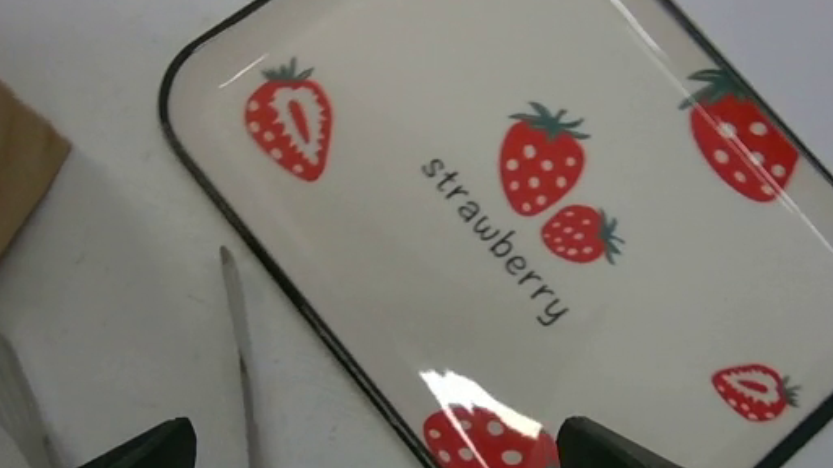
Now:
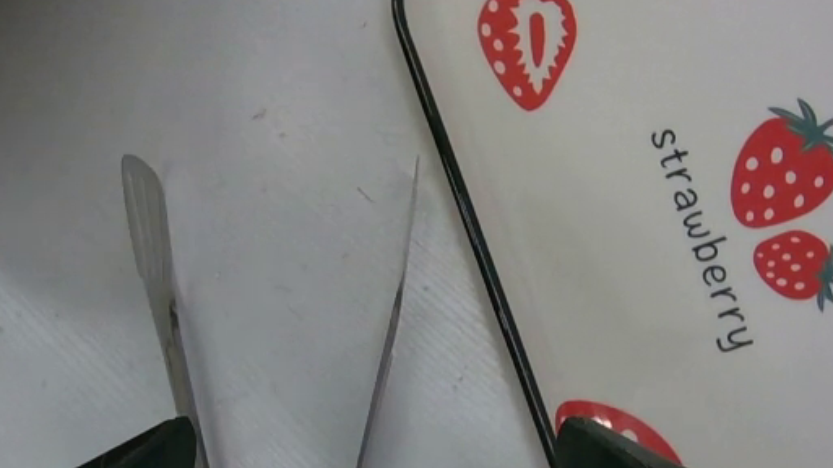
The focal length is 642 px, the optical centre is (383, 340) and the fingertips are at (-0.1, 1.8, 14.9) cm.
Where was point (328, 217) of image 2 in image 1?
[168, 328]
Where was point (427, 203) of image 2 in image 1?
[253, 287]
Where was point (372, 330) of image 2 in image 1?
[239, 413]
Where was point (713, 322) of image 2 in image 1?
[529, 304]
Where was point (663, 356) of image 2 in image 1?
[497, 348]
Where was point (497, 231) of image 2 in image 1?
[319, 291]
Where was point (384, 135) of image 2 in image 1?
[194, 241]
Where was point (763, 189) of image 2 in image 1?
[529, 181]
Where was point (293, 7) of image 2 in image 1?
[79, 159]
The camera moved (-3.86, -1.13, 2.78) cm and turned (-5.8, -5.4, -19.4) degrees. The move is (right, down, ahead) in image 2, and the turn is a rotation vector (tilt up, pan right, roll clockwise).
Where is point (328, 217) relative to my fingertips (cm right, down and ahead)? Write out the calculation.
Same point in image 1: (168, 328)
Lens distortion: small
Corrected for the turn = (168, 328) rotated by (5.8, 5.4, 19.4) degrees = (257, 205)
Parallax in x = 257 - 328 = -71 px
Pixels from centre = 257 - 383 = -126 px
Depth = (focal length * move right - pixels from centre * move ahead) / parallax = (642 * (-3.86) - (-126) * 2.78) / (-71) = (-2478.12 - (-350.28)) / (-71) = -2127.84 / (-71) = 30.0 cm
Right of the camera = (x - centre x) * depth / focal length = (328 - 383) * 30.0 / 642 = -2.6 cm
Down from the camera = (y - centre y) * depth / focal length = (217 - 340) * 30.0 / 642 = -5.7 cm
From the fingertips = (right, down, depth) - fingertips = (-2.6, -5.7, 30.0) - (-0.1, 1.8, 14.9) = (-2.5, -7.5, 15.1) cm
Between the fingers? no
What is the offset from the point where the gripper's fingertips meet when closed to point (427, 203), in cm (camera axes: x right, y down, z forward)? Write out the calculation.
Same point in image 1: (253, 287)
Lens distortion: small
Corrected for the turn = (253, 287) rotated by (5.8, 5.4, 19.4) degrees = (348, 193)
Parallax in x = 348 - 427 = -79 px
Pixels from centre = 348 - 383 = -35 px
Depth = (focal length * move right - pixels from centre * move ahead) / parallax = (642 * (-3.86) - (-35) * 2.78) / (-79) = (-2478.12 - (-97.3)) / (-79) = -2380.82 / (-79) = 30.1 cm
Right of the camera = (x - centre x) * depth / focal length = (427 - 383) * 30.1 / 642 = 2.1 cm
Down from the camera = (y - centre y) * depth / focal length = (203 - 340) * 30.1 / 642 = -6.4 cm
From the fingertips = (right, down, depth) - fingertips = (2.1, -6.4, 30.1) - (-0.1, 1.8, 14.9) = (2.2, -8.2, 15.2) cm
Between the fingers? no
